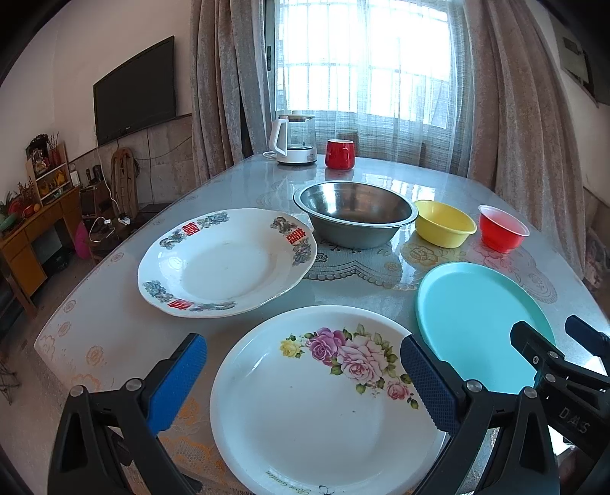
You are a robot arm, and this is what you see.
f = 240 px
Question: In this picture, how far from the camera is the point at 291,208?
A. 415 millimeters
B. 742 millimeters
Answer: A

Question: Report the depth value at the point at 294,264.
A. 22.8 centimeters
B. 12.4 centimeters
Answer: A

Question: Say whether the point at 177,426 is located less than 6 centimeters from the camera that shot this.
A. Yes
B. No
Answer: B

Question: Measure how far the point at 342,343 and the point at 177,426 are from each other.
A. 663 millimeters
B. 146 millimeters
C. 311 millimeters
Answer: B

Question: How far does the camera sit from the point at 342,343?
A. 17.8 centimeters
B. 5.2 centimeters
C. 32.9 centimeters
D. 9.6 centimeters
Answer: A

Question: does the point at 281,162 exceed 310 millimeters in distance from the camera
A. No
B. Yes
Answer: B

